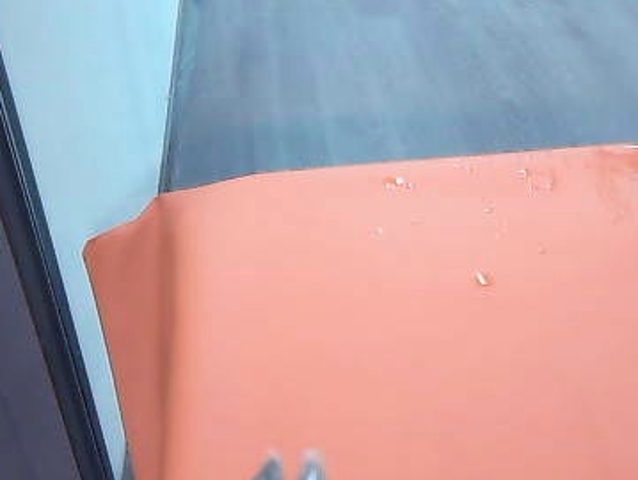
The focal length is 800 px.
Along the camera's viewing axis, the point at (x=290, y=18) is 92.1 in out.
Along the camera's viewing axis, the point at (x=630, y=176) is 18.5 in out.
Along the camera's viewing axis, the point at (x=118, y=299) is 17.4 in out.
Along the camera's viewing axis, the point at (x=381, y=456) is 12.8 in out.
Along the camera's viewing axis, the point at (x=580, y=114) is 73.8 in out.
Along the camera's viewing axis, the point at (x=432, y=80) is 79.6 in out.
